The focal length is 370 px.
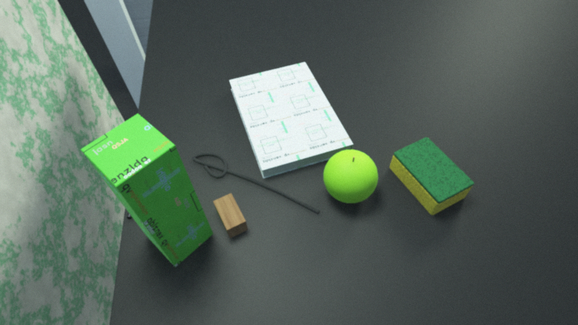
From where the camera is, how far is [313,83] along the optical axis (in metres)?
0.70

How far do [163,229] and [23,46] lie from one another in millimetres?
695

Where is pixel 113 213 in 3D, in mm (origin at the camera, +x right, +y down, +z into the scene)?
(-570, 165, 1190)

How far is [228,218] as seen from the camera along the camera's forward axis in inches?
20.59

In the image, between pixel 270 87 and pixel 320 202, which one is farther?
pixel 270 87

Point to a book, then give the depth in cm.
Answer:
[288,119], 64.2 cm

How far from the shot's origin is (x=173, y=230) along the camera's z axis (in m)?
0.46

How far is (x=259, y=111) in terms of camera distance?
0.66m

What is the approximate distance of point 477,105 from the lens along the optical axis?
26.87 inches

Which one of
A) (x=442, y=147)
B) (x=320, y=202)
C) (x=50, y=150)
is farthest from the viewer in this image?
(x=50, y=150)

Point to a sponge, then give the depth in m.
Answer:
(430, 175), 0.542 m

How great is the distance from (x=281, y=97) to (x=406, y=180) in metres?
0.27

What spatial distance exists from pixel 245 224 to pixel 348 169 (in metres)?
0.17

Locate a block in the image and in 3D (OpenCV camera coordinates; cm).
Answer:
[230,215], at (-8.4, 7.7, 52.6)

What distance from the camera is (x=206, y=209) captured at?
0.56 meters

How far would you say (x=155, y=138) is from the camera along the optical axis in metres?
0.38

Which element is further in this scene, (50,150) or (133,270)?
(50,150)

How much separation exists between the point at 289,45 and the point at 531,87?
0.49 meters

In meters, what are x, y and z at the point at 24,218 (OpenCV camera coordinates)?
(-0.546, 0.116, 0.753)

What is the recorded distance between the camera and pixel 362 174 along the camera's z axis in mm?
511
